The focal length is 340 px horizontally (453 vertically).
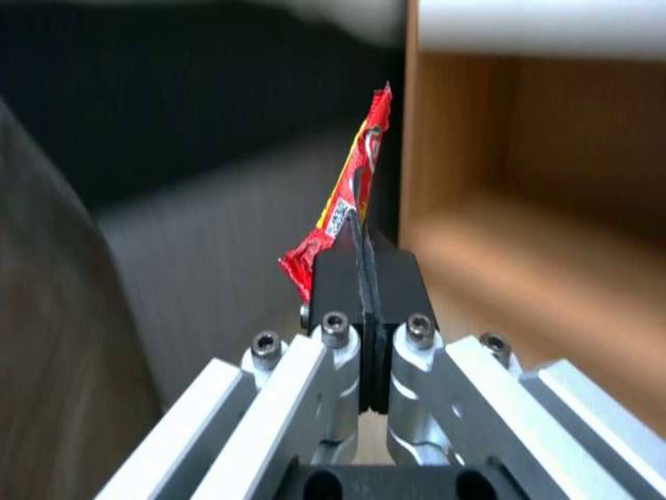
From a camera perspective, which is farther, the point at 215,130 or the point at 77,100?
the point at 215,130

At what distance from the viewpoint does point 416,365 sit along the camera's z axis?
0.281ft

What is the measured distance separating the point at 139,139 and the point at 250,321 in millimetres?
193

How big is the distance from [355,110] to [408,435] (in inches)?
13.82

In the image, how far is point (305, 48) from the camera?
1.103ft

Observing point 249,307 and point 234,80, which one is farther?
point 249,307

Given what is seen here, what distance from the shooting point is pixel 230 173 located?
345 mm

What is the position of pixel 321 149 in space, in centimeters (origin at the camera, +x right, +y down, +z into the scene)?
(-1.5, -8.9, 39.8)

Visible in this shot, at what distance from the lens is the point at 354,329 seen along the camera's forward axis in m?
0.095

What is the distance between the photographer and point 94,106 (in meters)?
0.257

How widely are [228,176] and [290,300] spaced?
0.152 m

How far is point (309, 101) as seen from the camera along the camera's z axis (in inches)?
14.38

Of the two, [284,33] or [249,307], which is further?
[249,307]

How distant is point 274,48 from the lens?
0.318 m

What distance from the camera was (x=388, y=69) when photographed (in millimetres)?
406

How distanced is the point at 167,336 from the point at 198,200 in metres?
0.113

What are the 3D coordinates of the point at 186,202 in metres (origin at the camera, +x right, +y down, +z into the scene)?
(-0.143, -0.035, 0.326)

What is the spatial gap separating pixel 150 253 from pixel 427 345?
305 millimetres

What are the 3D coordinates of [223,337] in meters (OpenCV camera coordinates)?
(-0.126, 0.075, 0.386)

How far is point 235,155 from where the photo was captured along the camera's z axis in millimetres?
342

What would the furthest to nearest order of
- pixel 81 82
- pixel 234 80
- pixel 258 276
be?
pixel 258 276 → pixel 234 80 → pixel 81 82

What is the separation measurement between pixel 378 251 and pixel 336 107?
0.955 ft

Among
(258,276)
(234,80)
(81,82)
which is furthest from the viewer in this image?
(258,276)
